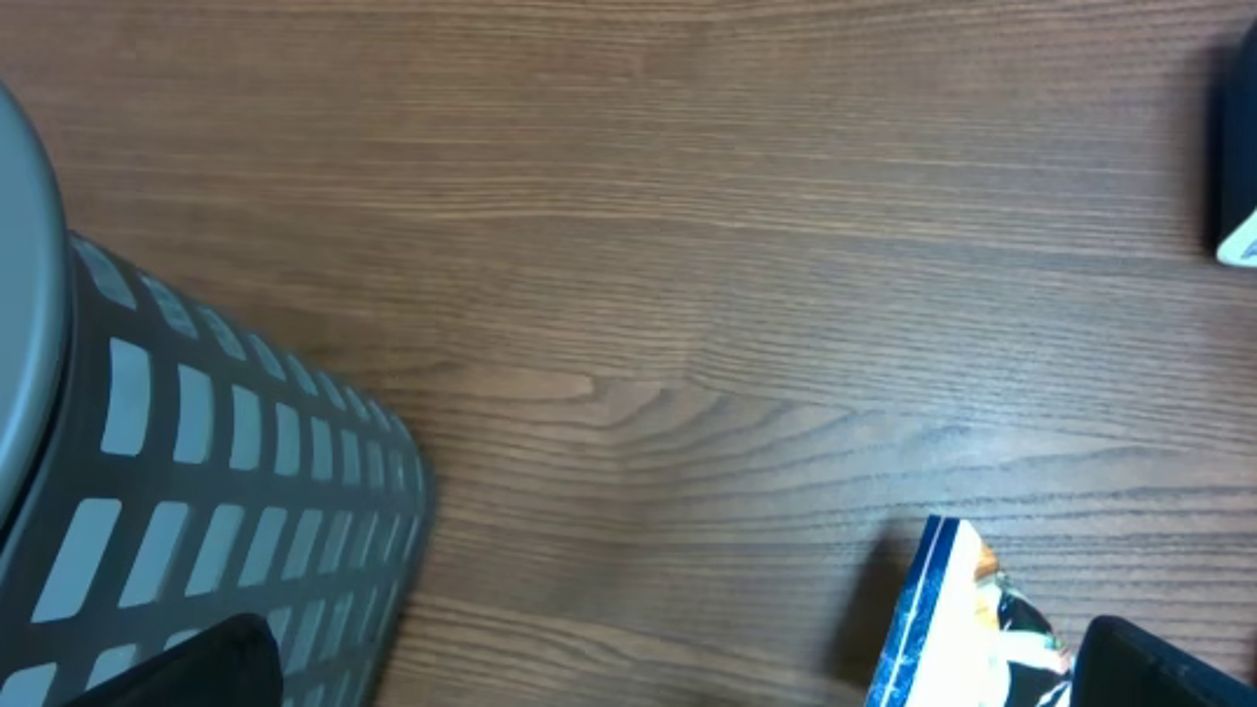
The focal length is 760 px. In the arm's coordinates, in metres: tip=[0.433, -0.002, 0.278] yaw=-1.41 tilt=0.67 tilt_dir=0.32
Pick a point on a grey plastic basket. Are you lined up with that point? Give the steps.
Grey plastic basket: pixel (169, 483)
Where the gripper would land, going straight down: (731, 579)
Gap right in the image ≈ -0.129 m
Gap up in the image ≈ 0.027 m
Image right, in the arm's axes = (cos(yaw), sin(yaw)) = (cos(-1.41), sin(-1.41)) = (0.160, -0.987)
Image up, in the arm's axes = (-sin(yaw), cos(yaw)) = (0.987, 0.160)
Move = gap right * image right + gap up * image up = -0.129 * (0.160, -0.987) + 0.027 * (0.987, 0.160) = (0.006, 0.132) m
Target = tip + move = (0.433, -0.002) + (0.006, 0.132) = (0.439, 0.130) m
Length of the move = sqrt(0.006^2 + 0.132^2) = 0.132 m
Lined up (within 0.02 m)? 0.132 >= 0.02, so no
